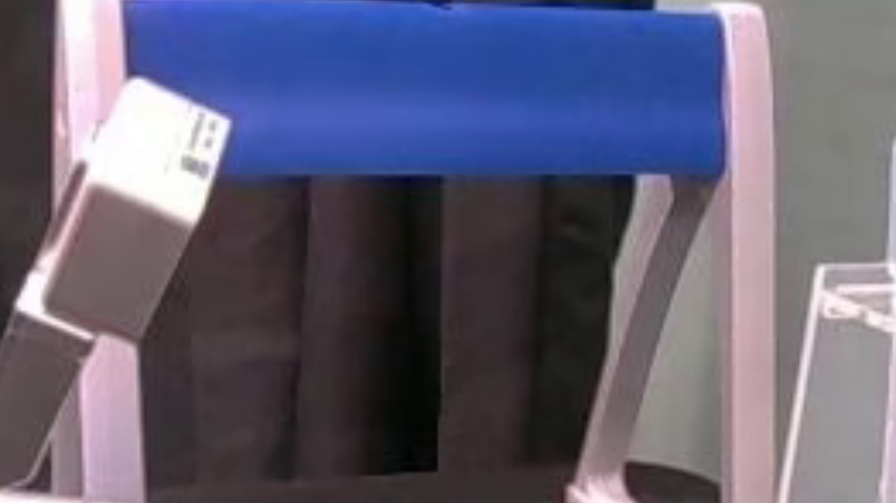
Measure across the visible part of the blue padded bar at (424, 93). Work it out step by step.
Physical size ≈ 6.7 cm
Edges: (424, 5), (424, 176)
Apparent size = 176 − 5 = 171 px
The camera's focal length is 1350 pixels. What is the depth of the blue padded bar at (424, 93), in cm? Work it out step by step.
Distance from the camera = focal length × physical size ÷ apparent size = 1350 × 6.7 ÷ 171 = 52.9 cm
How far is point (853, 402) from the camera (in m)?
0.50
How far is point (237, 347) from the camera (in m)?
1.15
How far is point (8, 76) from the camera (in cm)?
113.2
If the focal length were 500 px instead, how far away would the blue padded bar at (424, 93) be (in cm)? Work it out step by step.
Distance from the camera = focal length × physical size ÷ apparent size = 500 × 6.7 ÷ 171 = 19.6 cm
